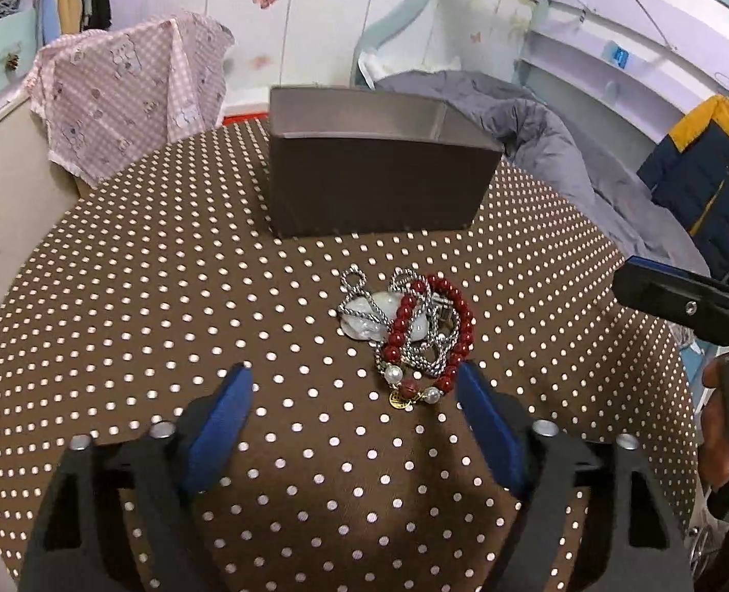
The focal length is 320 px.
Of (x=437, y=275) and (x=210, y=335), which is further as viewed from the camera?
(x=437, y=275)

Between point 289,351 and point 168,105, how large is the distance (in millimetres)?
843

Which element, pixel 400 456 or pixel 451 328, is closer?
pixel 400 456

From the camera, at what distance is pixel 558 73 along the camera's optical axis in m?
1.278

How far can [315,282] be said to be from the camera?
16.8cm

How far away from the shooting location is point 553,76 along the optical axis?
1.354m

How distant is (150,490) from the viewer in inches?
1.79

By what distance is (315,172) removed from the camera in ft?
0.503

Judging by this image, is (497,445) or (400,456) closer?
(497,445)

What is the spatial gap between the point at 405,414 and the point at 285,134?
0.458 feet

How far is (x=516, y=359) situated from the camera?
15.8 cm

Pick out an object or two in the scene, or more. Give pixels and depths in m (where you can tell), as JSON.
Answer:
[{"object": "table", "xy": [146, 299], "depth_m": 0.140}, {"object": "tangled bracelets", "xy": [413, 325]}, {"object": "tin box", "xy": [377, 191], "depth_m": 0.174}]

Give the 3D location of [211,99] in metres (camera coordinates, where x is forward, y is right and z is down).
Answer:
(0.936, -0.582, -0.748)

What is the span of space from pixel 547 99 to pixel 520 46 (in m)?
0.414

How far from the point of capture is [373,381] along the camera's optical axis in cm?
13.9

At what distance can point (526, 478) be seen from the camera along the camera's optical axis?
0.059 m

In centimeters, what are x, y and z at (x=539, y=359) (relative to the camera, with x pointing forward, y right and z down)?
(16.0, 10.1, 3.7)

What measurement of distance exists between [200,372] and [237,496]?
0.057 meters
